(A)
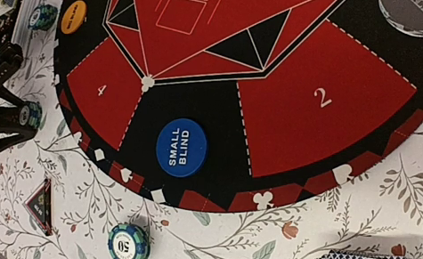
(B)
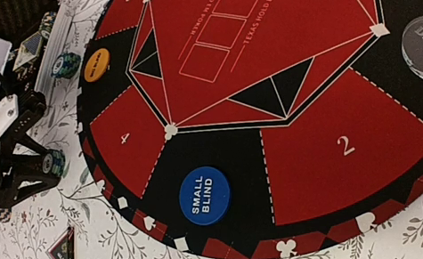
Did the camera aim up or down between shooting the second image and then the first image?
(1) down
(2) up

1

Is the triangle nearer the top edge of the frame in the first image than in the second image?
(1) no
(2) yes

2

